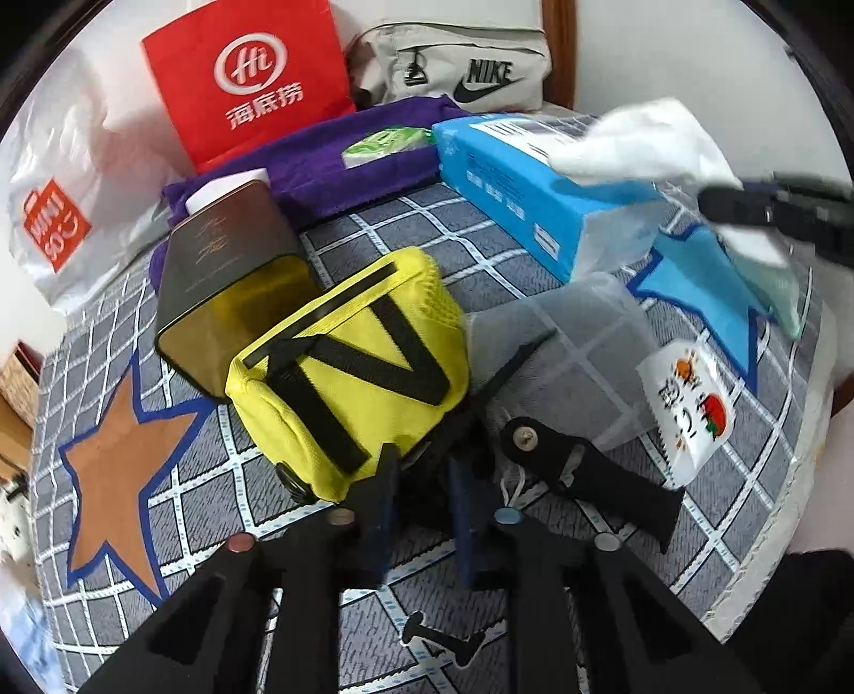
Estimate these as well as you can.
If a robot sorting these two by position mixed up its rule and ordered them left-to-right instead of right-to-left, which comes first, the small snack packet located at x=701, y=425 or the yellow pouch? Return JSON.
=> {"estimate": "the yellow pouch"}
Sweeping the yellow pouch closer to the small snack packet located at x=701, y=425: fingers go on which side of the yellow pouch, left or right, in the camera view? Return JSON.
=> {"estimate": "left"}
